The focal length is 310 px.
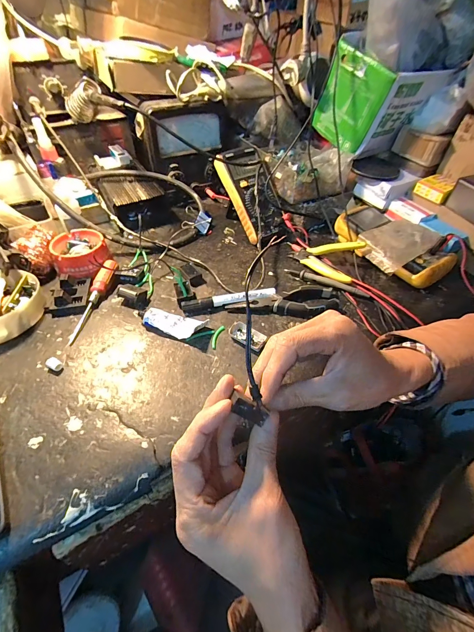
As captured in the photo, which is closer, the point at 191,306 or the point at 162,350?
the point at 162,350

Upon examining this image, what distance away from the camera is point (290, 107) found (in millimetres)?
601

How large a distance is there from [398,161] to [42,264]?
0.66m

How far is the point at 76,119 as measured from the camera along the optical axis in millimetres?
591

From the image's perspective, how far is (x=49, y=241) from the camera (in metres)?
0.47

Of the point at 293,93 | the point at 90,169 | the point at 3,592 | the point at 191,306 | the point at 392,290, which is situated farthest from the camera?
the point at 90,169

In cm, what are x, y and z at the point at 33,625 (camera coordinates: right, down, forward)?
(-40.5, 61.5, 61.2)

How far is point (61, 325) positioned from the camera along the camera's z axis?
418mm

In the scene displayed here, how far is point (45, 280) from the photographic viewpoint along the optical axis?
1.592 feet

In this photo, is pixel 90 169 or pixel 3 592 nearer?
pixel 3 592

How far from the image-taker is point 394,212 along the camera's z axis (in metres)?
0.57

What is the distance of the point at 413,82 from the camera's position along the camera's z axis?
0.48m

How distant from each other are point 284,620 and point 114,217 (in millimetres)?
571

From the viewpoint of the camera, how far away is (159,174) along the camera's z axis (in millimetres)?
604

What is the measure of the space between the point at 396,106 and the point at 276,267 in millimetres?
328

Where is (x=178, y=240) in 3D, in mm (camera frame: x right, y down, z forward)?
(-107, -137, 560)

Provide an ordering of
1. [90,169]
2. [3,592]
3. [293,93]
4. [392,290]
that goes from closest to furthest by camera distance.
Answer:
[3,592], [392,290], [293,93], [90,169]

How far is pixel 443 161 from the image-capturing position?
540mm

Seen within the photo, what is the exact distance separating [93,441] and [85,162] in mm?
590

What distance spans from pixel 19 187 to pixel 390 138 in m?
0.68

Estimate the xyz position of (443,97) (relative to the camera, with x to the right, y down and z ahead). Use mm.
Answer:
(345, -366, 515)

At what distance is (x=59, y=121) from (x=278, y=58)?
44.0 cm

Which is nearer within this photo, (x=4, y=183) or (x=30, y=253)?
(x=30, y=253)
